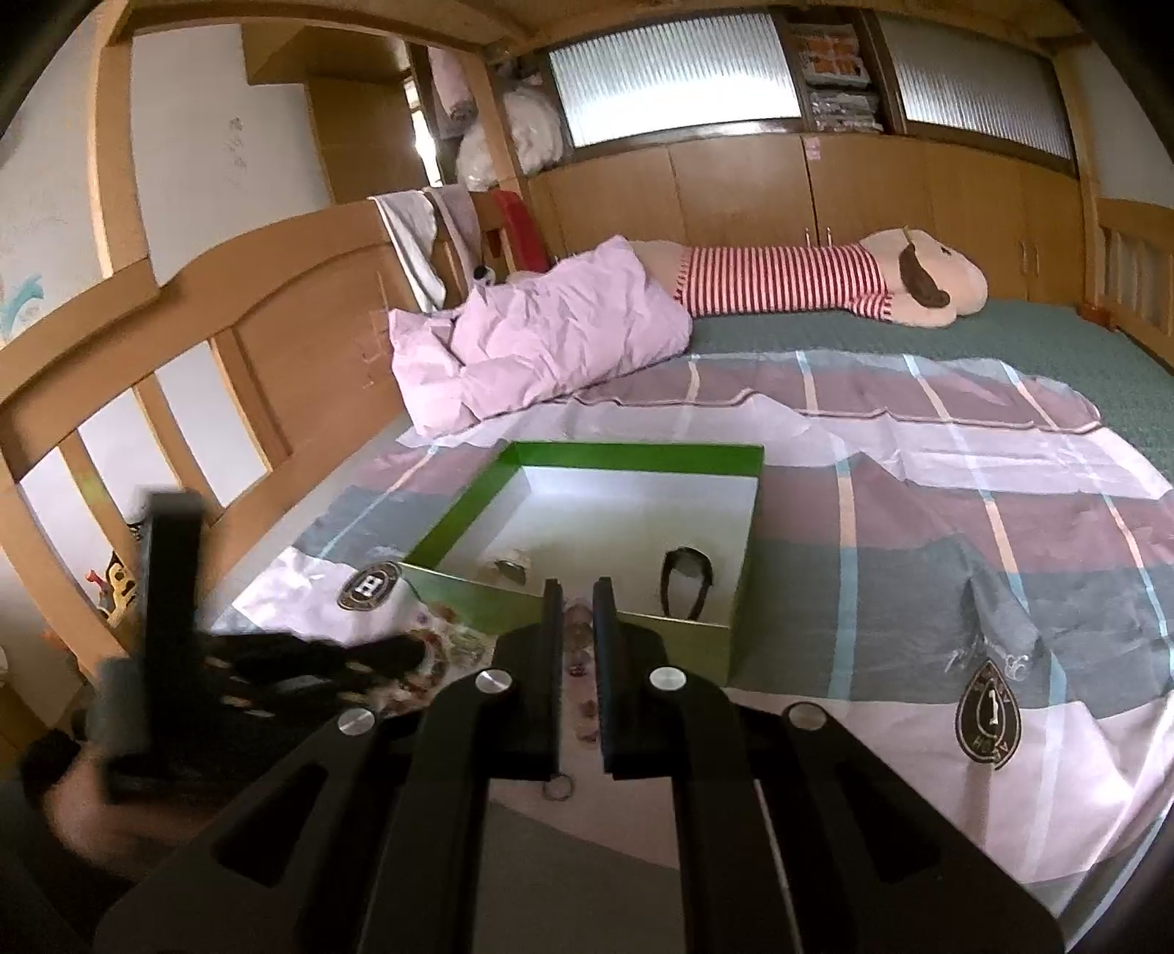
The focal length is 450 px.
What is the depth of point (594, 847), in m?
0.20
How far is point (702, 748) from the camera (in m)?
0.06
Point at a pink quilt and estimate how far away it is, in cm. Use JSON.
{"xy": [523, 343], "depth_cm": 75.0}
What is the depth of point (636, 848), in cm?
19.6
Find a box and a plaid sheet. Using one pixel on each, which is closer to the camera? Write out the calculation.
Box: at (585, 511), depth ≈ 48.3 cm
Plaid sheet: at (947, 518), depth ≈ 32.6 cm
Depths: 32.6 < 48.3
Closer: plaid sheet
